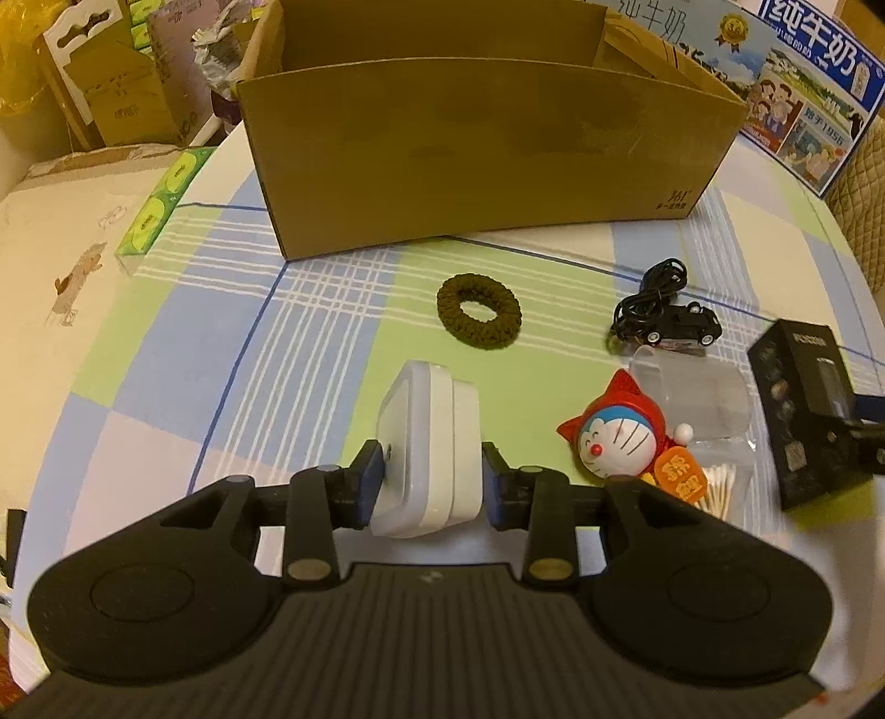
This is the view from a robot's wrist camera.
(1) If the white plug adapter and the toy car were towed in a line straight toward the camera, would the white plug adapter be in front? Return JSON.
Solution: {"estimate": "yes"}
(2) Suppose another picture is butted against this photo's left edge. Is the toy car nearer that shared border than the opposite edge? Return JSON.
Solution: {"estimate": "no"}
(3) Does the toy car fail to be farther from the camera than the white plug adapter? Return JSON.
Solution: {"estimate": "no"}
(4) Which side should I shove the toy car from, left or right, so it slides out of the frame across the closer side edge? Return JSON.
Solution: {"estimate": "left"}
